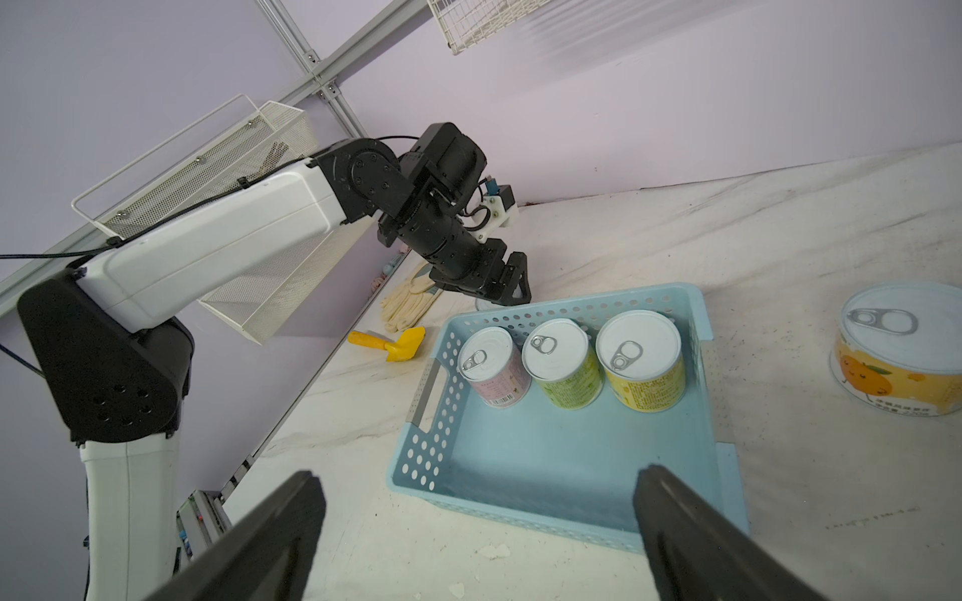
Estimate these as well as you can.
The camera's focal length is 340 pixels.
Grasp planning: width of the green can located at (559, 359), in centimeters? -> 6.6 cm.
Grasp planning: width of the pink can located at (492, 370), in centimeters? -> 6.7 cm.
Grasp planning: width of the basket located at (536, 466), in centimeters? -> 29.7 cm.
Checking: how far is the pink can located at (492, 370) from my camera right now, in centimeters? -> 39.3 cm.
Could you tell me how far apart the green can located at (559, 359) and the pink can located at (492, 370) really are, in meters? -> 0.079 m.
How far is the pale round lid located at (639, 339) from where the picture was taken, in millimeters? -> 329 mm.
